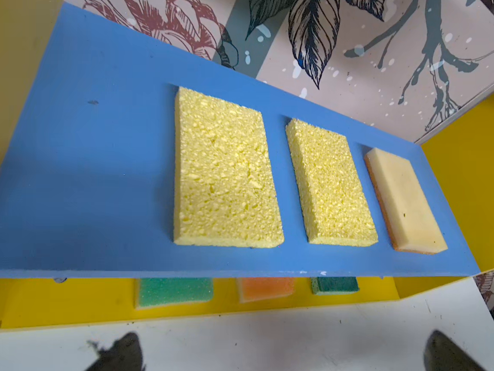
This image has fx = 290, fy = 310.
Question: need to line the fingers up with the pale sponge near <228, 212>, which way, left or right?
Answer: left

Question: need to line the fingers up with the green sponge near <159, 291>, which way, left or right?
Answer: left

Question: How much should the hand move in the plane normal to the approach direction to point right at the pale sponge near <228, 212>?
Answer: left: 3.5 centimetres; down: 2.1 centimetres

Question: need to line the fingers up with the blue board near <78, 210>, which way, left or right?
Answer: left

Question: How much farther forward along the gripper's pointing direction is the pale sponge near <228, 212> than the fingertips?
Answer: approx. 10.7 centimetres

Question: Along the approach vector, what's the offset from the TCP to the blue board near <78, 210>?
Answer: approx. 7.9 centimetres

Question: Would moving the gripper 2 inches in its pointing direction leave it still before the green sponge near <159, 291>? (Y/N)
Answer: Y

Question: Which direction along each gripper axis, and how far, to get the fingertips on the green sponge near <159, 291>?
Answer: left: 11.2 centimetres; down: 12.0 centimetres; forward: 13.7 centimetres

